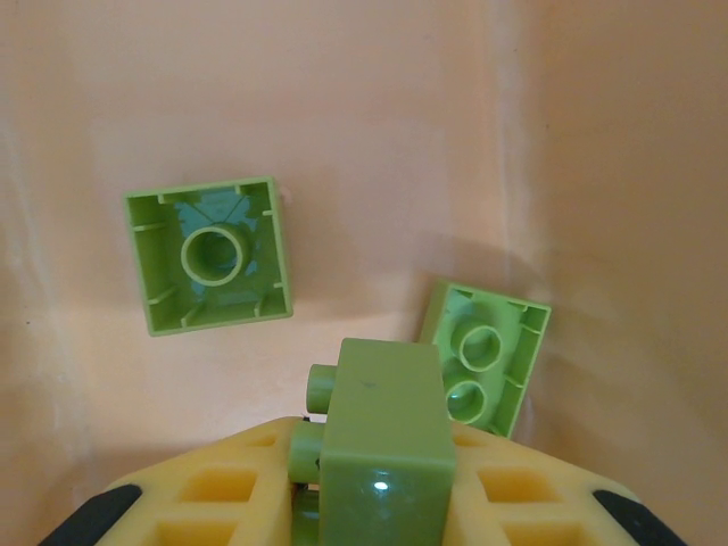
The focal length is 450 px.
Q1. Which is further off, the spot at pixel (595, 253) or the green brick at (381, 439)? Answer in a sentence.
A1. Between the spot at pixel (595, 253) and the green brick at (381, 439), the object deeper in the scene is the spot at pixel (595, 253).

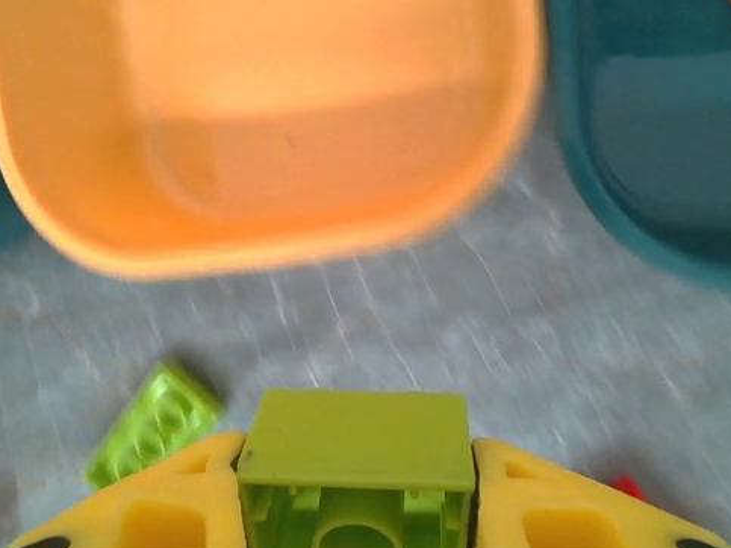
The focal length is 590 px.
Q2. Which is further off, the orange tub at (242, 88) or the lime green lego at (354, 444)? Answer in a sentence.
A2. Between the orange tub at (242, 88) and the lime green lego at (354, 444), the object deeper in the scene is the orange tub.

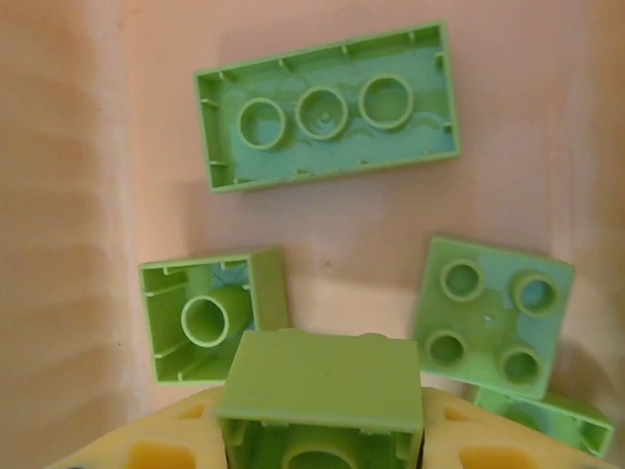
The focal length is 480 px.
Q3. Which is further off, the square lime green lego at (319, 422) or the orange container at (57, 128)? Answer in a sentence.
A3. Between the square lime green lego at (319, 422) and the orange container at (57, 128), the object deeper in the scene is the orange container.

